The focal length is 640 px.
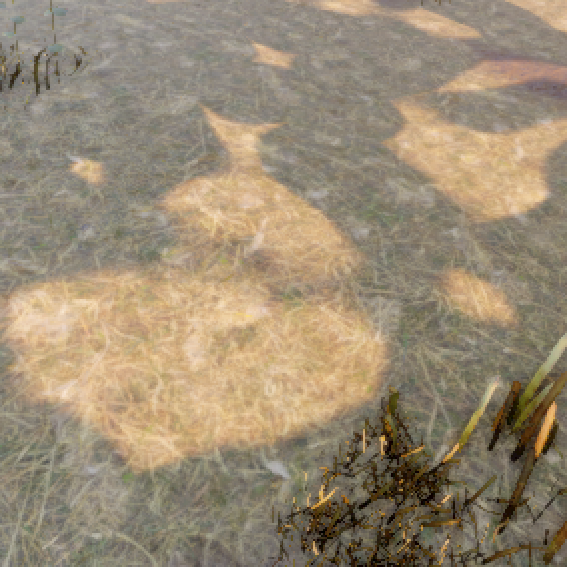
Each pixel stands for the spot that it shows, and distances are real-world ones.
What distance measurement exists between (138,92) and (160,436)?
6.05 m

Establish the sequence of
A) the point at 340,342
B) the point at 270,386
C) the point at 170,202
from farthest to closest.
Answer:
1. the point at 170,202
2. the point at 340,342
3. the point at 270,386

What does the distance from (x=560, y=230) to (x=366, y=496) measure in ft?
16.2

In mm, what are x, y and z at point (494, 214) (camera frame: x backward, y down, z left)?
(-8691, -988, -2960)

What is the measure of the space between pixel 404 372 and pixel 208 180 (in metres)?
3.69

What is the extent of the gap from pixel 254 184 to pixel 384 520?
15.0 ft

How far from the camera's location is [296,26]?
42.2ft

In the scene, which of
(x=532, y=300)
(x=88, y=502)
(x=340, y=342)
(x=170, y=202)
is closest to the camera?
(x=88, y=502)

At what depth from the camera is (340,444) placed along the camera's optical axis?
5.73 m

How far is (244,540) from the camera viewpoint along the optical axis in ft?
17.5

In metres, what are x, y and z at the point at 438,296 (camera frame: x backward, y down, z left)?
(-7.43, 0.11, -1.82)

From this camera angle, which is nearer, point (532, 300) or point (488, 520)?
point (488, 520)

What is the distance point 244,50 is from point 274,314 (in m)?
6.61

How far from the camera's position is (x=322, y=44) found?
40.3 feet

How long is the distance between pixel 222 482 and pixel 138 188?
405cm

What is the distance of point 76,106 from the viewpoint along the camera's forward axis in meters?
9.43

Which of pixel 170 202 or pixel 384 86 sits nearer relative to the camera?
pixel 170 202

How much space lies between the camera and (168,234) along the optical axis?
25.2 ft

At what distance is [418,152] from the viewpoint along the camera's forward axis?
9.63m

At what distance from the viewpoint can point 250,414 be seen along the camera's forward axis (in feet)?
20.0

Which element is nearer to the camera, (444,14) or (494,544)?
(494,544)

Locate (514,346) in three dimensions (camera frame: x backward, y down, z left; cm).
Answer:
(-701, 65, -253)

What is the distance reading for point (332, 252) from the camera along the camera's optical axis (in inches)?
306
